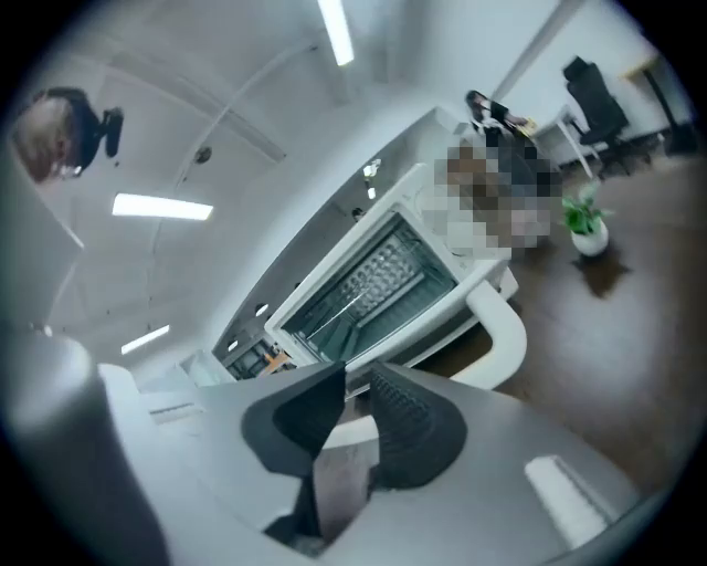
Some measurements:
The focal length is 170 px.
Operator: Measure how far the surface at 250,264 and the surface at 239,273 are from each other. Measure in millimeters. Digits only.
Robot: 359
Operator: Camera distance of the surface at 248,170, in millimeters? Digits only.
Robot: 2232
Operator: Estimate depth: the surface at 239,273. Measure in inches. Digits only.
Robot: 118.3
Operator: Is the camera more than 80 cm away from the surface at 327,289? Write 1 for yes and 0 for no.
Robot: 0
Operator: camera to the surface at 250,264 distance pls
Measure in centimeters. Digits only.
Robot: 294.6
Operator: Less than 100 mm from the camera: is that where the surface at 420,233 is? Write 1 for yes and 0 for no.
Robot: 0
